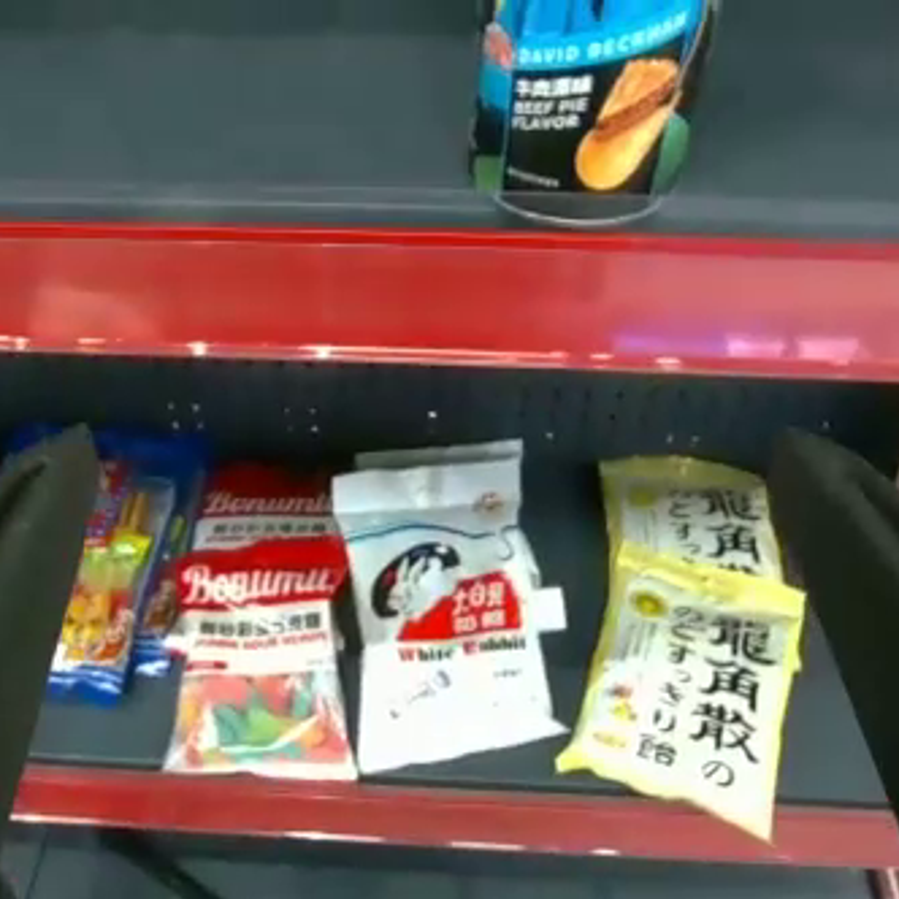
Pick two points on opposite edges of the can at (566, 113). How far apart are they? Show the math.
Physical size ≈ 6.1 cm
Endpoints: (475, 113), (691, 113)
Apparent size = 691 − 475 = 216 px
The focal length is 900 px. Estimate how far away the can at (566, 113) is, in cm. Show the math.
Distance from the camera = focal length × physical size ÷ apparent size = 900 × 6.1 ÷ 216 = 25.4 cm
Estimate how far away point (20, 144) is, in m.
0.307
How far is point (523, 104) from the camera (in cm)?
24.9
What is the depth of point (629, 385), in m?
0.709
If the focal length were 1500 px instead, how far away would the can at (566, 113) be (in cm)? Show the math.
Distance from the camera = focal length × physical size ÷ apparent size = 1500 × 6.1 ÷ 216 = 42.4 cm
